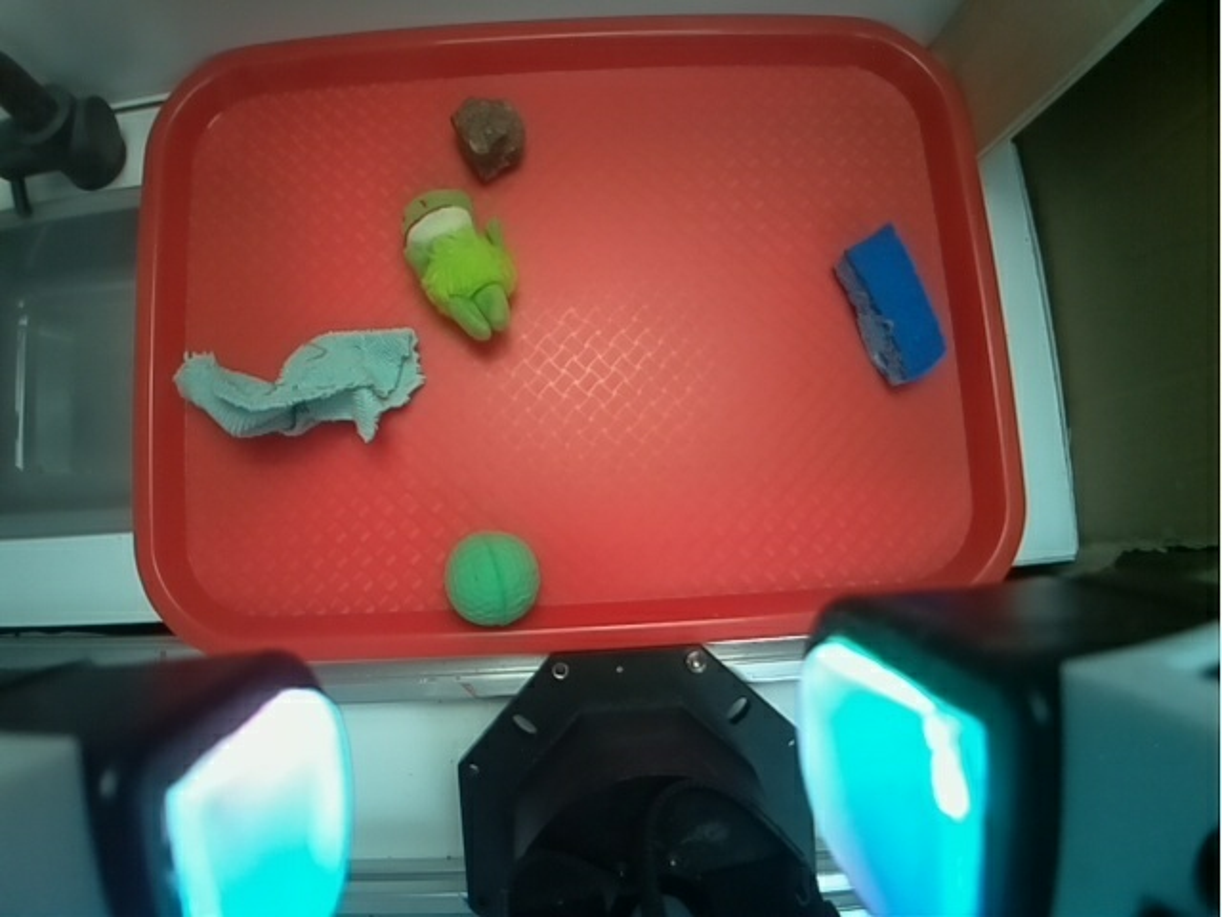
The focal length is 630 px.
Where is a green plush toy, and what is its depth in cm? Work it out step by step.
Position in the image: (461, 262)
Opposite edges: (425, 193), (501, 330)
Size in the image = √((501 − 425)² + (330 − 193)²) = 157 px
Real size ≈ 7.4 cm
Depth = focal length × real size ÷ size in the image = 630 × 7.4 ÷ 157 = 29.7 cm
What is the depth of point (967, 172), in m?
0.296
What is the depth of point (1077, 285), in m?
0.295
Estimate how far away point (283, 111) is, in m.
0.309
